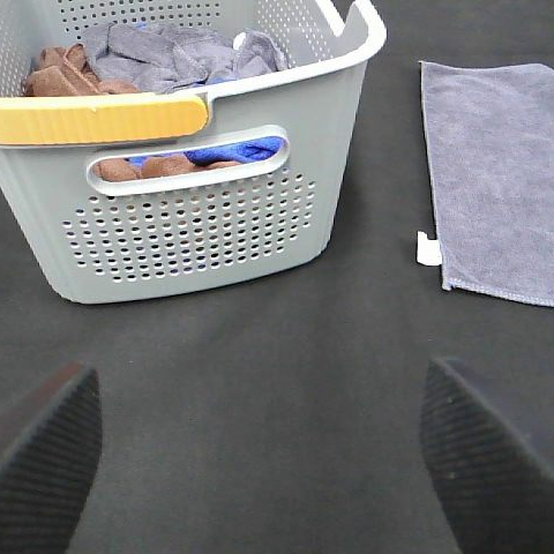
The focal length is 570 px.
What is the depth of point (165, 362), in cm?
41.0
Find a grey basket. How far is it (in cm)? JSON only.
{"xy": [186, 233], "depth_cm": 39.0}
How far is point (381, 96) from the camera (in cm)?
63.6
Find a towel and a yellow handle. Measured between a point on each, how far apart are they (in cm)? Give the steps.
Towel: pixel (163, 58), depth ≈ 56.6 cm
Yellow handle: pixel (121, 118), depth ≈ 29.7 cm
Gap in the image plane ≈ 12.4 cm
Depth gap = 56.6 − 29.7 = 26.9 cm
Straight-line distance = √(gap in the image plane² + depth gap²) = √(12.4² + 26.9²) = 29.6 cm
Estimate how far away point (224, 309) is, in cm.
44.1
